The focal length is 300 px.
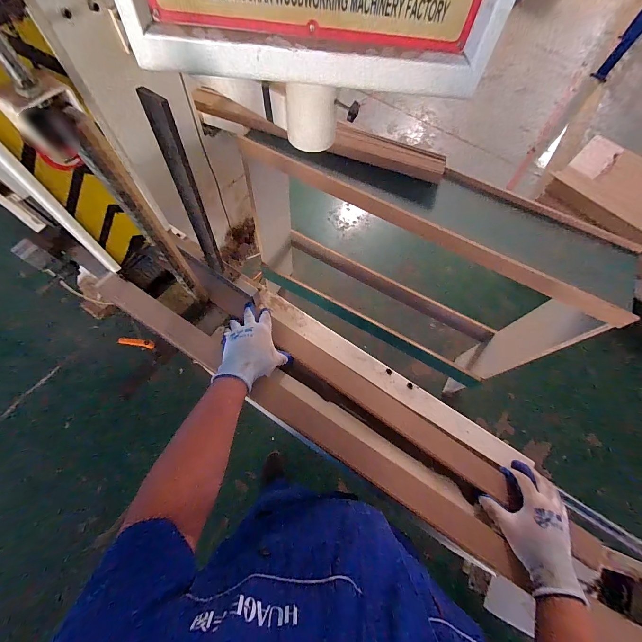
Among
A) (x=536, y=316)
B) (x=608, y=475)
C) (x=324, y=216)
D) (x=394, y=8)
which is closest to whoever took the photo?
(x=394, y=8)

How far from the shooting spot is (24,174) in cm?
40.2

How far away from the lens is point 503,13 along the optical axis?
324 millimetres

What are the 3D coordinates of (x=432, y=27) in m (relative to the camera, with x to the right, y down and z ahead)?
(0.133, -0.348, 0.351)

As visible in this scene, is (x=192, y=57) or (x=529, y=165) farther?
(x=529, y=165)

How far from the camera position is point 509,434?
4.646 feet

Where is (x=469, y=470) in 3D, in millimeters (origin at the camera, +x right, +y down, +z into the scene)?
(269, 272, 537)

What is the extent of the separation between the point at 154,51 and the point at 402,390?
2.084ft

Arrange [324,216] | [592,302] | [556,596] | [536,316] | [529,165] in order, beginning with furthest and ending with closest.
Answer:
[529,165], [324,216], [536,316], [592,302], [556,596]

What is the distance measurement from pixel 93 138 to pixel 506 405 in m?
1.908

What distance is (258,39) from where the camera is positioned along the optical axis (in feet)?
1.182

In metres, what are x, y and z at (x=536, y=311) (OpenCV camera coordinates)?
(0.782, -0.033, 1.074)

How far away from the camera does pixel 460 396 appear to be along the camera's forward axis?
5.637ft

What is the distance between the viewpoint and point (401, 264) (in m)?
1.902

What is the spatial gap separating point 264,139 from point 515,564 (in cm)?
118.2

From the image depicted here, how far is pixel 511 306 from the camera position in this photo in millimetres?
1440

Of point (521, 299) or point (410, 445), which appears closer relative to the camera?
point (410, 445)

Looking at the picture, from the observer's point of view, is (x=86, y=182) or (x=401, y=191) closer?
(x=86, y=182)

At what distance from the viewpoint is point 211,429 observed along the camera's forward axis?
432 millimetres

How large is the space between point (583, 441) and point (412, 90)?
1.757 m

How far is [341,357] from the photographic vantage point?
2.020 feet

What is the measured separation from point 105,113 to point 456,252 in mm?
1568

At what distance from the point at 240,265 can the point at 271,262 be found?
16.6 centimetres
